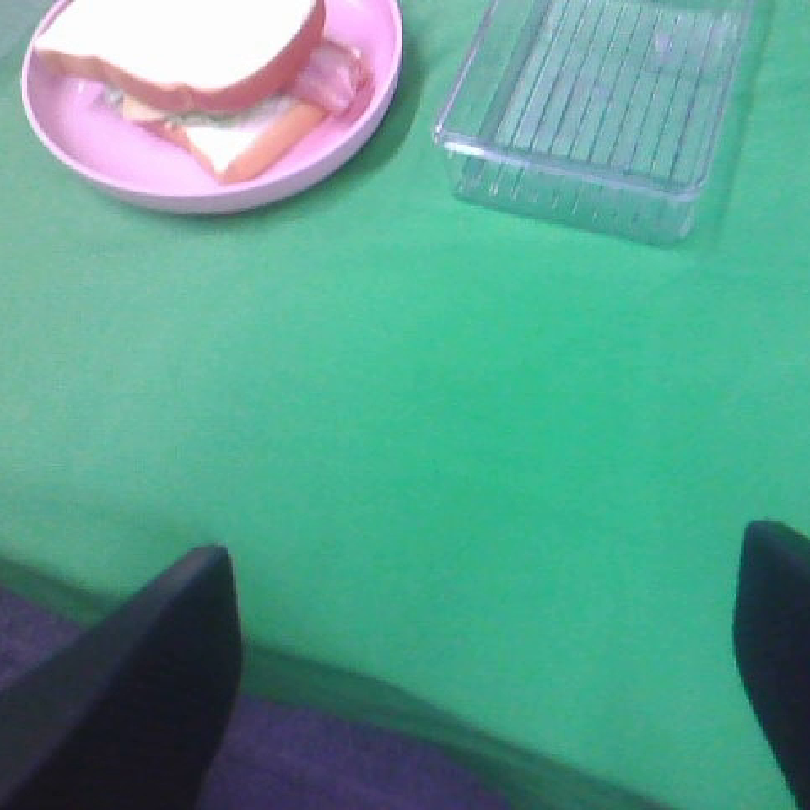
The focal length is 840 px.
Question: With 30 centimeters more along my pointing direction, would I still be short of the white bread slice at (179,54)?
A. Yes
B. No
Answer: A

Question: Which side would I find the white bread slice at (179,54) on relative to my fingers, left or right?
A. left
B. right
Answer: A

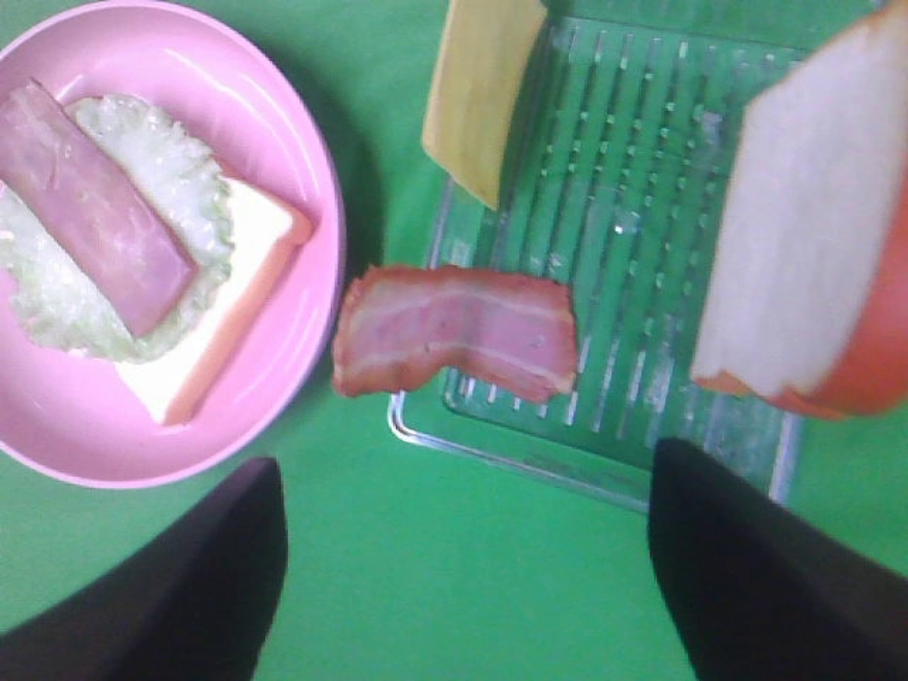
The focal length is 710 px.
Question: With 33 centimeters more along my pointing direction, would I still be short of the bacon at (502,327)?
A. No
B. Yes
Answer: A

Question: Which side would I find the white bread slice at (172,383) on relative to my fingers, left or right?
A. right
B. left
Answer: B

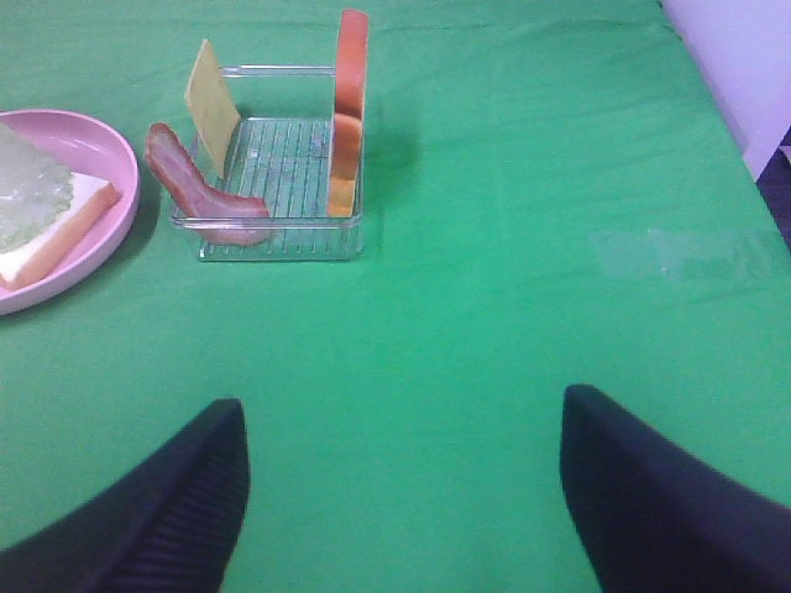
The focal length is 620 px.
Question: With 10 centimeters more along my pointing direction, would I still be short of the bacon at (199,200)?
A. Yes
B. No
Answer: A

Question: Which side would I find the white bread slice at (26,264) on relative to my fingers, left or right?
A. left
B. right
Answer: A

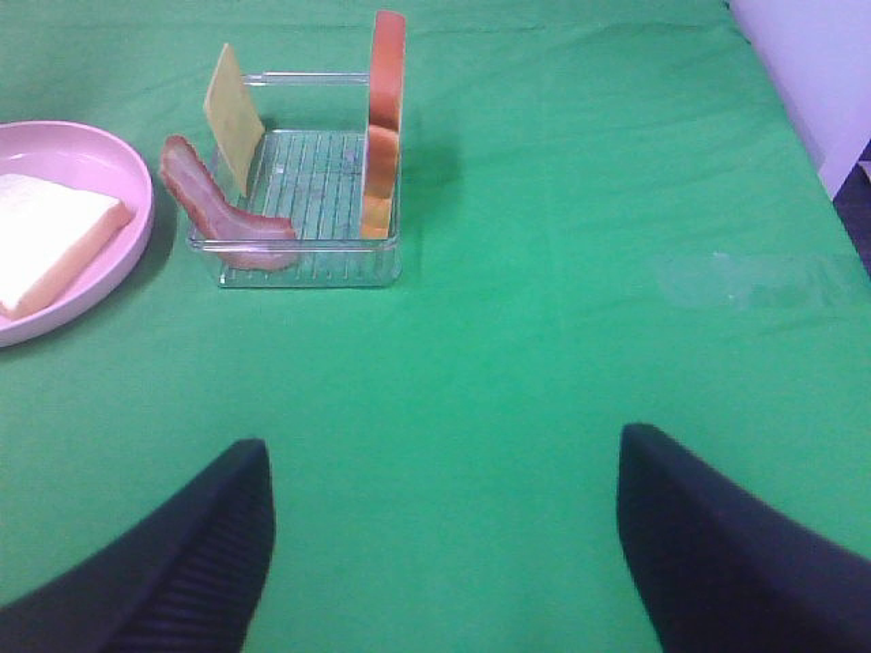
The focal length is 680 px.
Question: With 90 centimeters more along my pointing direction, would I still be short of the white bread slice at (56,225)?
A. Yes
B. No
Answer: B

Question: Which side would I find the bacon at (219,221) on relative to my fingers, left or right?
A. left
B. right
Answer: A

